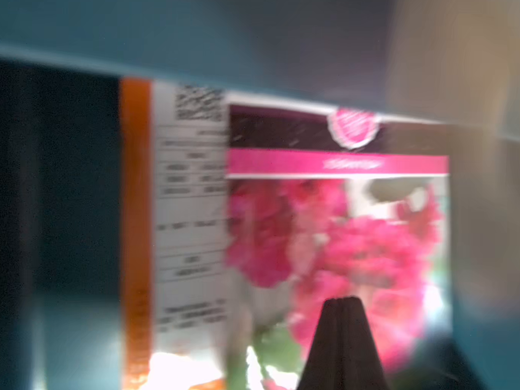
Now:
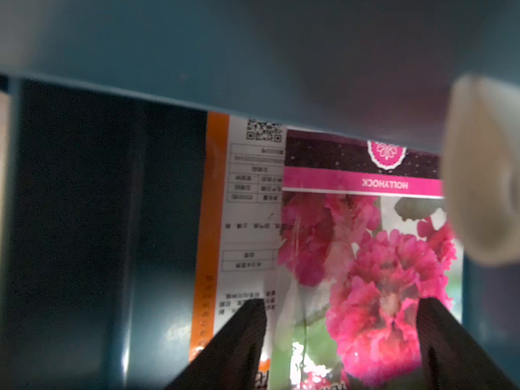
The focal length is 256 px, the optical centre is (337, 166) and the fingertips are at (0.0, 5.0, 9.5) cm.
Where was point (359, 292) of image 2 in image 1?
[325, 288]
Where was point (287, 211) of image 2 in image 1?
[235, 202]
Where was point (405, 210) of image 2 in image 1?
[379, 192]
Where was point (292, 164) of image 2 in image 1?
[239, 146]
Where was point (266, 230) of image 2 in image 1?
[212, 228]
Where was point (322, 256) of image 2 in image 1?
[280, 251]
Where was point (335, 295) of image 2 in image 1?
[298, 294]
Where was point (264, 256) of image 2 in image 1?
[212, 258]
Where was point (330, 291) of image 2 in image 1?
[291, 290]
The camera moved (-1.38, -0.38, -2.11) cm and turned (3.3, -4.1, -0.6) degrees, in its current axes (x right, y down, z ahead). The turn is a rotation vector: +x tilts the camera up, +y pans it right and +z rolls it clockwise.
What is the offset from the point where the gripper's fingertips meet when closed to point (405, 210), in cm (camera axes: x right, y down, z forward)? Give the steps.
Match in image 1: (379, 192)
Lens distortion: small
Corrected for the turn = (379, 192) rotated by (-3.3, 4.1, 0.6) degrees = (398, 208)
Shift in x = 398 - 405 = -7 px, too small to triangulate
Depth by eye ~ 15.2 cm
Right of the camera ~ 4.1 cm
Down from the camera ~ 2.4 cm
Offset = (right, down, depth) - fingertips = (4.1, 2.4, 15.2) - (0.0, 5.0, 9.5) = (4.1, -2.6, 5.7) cm
Is that point where the fingertips would close? no
